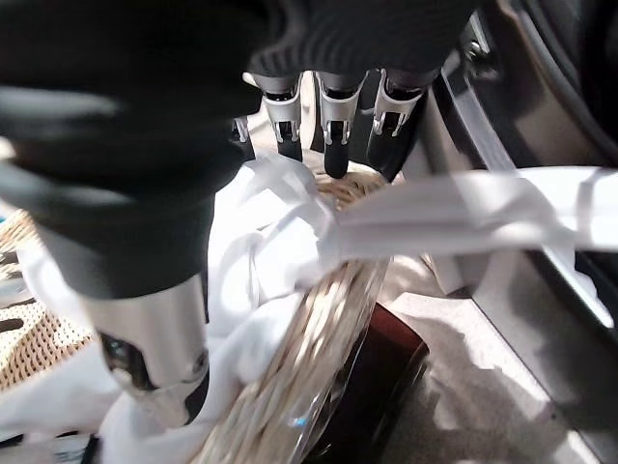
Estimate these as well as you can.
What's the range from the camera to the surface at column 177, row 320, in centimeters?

The surface at column 177, row 320 lies at roughly 7.1 centimeters from the camera.

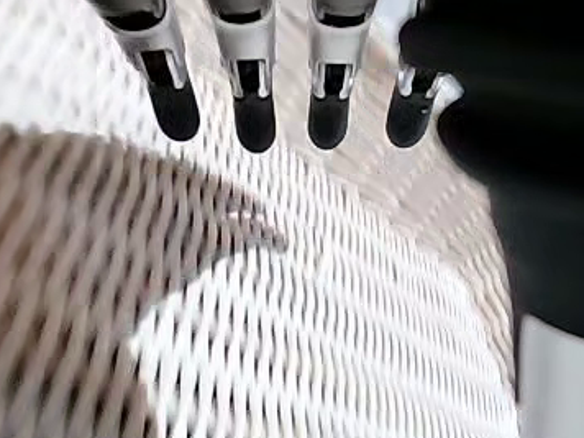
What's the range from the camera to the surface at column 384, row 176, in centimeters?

The surface at column 384, row 176 lies at roughly 25.6 centimeters from the camera.

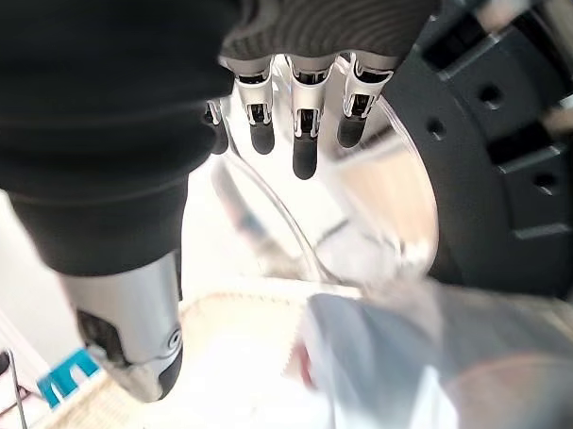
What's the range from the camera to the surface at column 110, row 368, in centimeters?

The surface at column 110, row 368 lies at roughly 7.6 centimeters from the camera.

